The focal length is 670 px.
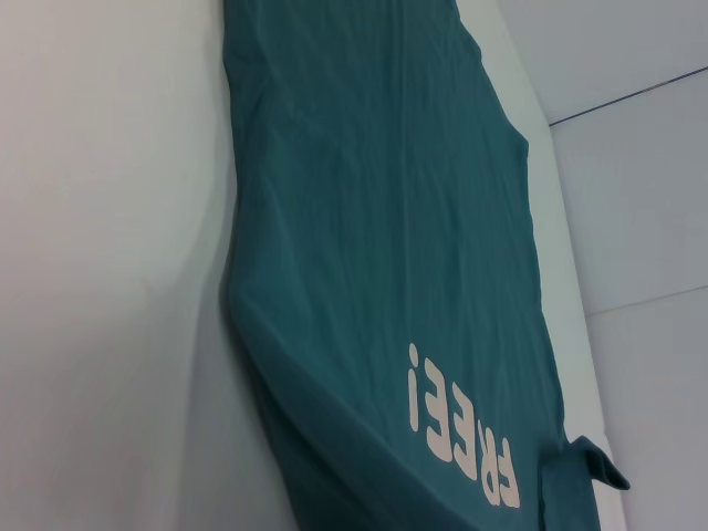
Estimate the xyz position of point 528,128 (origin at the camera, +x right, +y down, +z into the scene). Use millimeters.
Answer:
(264, -206, 984)

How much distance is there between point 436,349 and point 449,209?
14.1 centimetres

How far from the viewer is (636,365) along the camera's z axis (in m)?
0.943

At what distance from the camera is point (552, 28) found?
1.052m

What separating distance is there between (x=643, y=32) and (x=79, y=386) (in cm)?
109.7

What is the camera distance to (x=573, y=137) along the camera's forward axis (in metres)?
1.182

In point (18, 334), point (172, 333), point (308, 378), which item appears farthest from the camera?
point (308, 378)

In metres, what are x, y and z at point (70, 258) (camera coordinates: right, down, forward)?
(-0.072, -0.003, 0.178)

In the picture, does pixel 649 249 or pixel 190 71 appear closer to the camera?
pixel 190 71

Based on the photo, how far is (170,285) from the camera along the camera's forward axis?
21.0 cm

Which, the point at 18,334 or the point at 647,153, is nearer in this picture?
the point at 18,334

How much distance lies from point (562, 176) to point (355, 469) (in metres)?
1.013

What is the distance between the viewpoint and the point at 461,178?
1.846ft

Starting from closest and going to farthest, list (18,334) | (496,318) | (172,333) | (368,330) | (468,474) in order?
(18,334), (172,333), (368,330), (468,474), (496,318)

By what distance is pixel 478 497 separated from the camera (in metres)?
0.398

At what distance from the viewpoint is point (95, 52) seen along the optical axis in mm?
208

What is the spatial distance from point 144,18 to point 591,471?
49.9 centimetres

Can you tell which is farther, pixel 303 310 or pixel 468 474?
pixel 468 474

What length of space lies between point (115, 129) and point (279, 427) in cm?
11.2

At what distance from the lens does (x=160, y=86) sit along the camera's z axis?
233 millimetres

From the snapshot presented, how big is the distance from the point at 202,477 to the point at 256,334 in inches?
1.93

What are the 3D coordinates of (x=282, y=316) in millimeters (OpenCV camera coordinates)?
(-24, 17, 248)

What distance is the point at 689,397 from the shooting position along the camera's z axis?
0.885 meters
